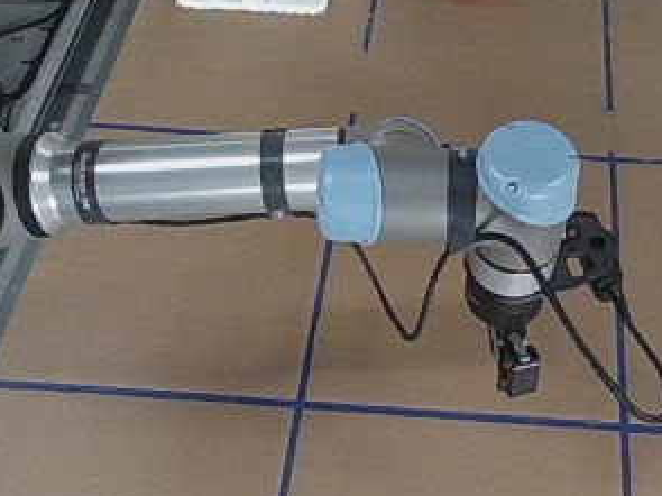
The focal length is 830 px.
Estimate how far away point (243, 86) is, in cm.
131.8
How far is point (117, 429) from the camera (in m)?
1.006
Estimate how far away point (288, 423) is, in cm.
101.0
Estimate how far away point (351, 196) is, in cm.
60.3
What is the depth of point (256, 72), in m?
1.340
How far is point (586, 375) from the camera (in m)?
1.047
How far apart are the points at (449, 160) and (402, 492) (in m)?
0.516
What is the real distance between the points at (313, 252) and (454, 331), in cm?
23.0
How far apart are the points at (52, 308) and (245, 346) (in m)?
0.268
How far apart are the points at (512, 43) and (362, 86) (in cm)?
26.1
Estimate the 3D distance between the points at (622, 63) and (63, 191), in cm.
89.9
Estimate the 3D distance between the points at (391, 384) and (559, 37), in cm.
65.3
